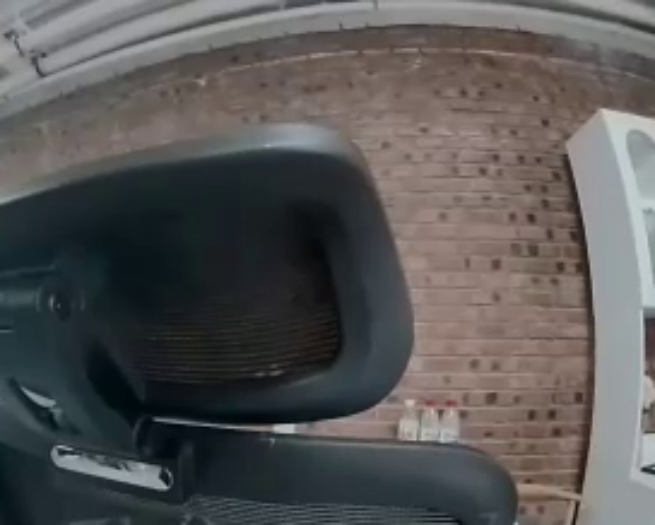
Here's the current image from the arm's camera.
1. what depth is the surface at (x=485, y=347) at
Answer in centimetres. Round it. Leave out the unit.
141
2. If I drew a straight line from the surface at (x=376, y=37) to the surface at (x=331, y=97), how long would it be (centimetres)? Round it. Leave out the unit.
41
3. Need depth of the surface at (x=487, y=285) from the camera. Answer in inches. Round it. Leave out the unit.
58
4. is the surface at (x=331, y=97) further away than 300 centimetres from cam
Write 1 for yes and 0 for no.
0
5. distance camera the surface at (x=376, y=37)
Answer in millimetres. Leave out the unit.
1729
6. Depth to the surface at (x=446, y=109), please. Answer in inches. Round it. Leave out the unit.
65
